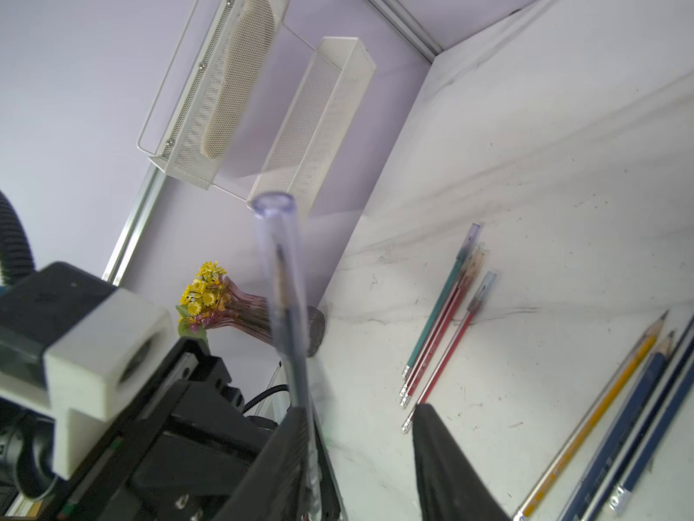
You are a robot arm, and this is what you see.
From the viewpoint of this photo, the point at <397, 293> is 455 millimeters away.
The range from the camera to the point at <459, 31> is 586 millimeters.
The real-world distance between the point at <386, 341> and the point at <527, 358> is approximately 207 millimeters.
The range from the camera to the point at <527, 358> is 257 millimeters.
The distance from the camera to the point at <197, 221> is 608 millimeters.
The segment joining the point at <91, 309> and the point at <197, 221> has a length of 554 millimeters.
